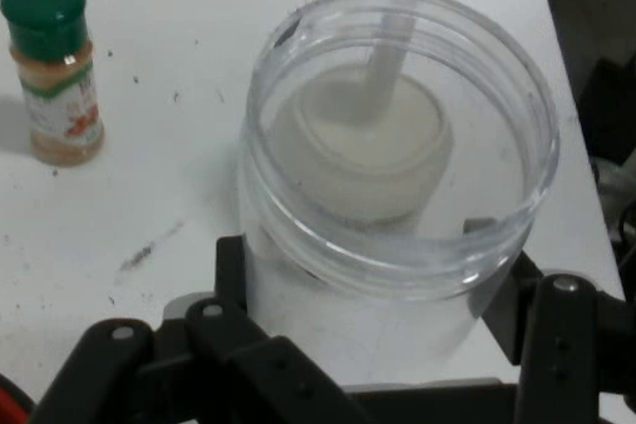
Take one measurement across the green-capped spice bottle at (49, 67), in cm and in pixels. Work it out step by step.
Physical size: about 3.3 cm
Endpoints: (19, 72), (92, 61)
Apparent size = sqrt((92 - 19)^2 + (72 - 61)^2) = 74 px
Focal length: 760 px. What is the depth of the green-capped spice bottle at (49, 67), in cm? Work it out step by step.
Depth = focal length * physical size / apparent size = 760 * 3.3 / 74 = 33.9 cm
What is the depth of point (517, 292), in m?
0.15
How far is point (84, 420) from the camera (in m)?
0.11
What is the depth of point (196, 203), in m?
0.39
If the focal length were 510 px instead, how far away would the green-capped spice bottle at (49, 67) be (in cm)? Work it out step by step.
Depth = focal length * physical size / apparent size = 510 * 3.3 / 74 = 22.7 cm
